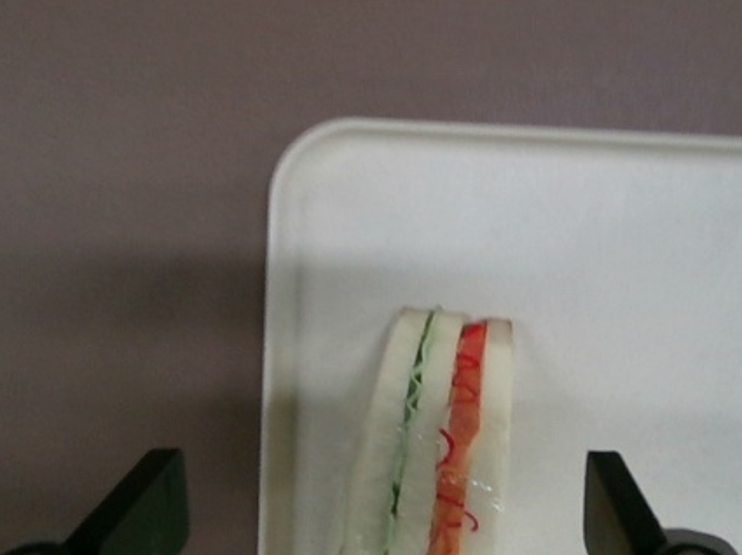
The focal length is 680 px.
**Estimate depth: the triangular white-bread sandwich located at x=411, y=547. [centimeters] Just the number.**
22.5

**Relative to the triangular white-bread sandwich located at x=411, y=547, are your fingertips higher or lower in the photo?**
higher

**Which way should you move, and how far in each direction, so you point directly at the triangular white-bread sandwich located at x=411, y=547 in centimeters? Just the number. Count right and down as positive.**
[0.2, 5.9]

